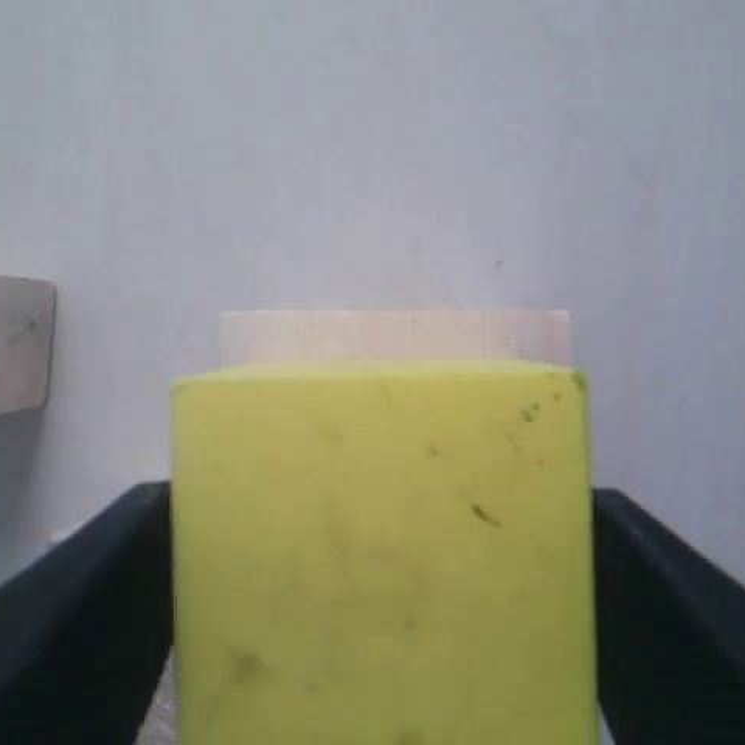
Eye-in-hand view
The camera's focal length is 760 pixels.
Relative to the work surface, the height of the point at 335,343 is 3.0 in.
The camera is 9.7 in above the work surface.
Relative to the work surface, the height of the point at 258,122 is 0.0 in.
